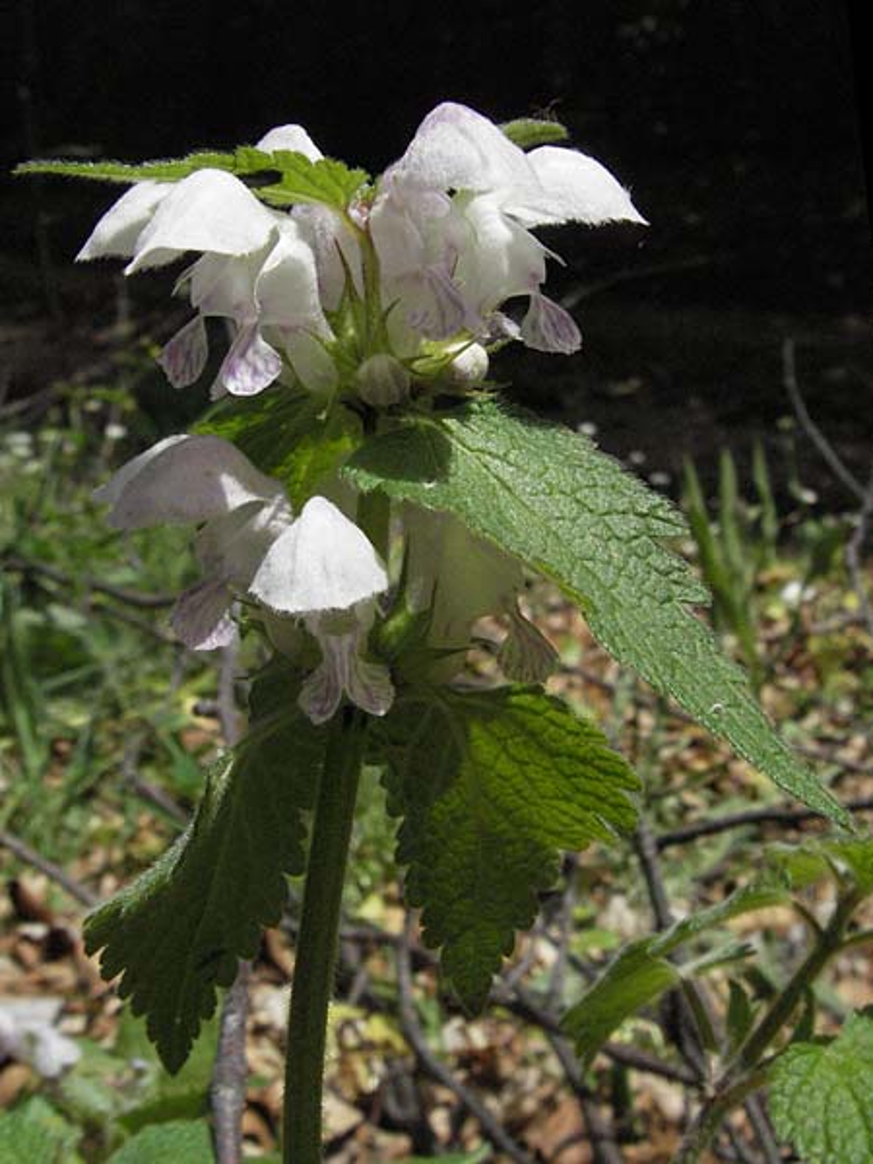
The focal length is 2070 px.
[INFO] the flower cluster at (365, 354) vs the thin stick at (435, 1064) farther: the thin stick
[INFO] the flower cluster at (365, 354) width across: 74 millimetres
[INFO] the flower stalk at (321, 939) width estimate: 5 millimetres
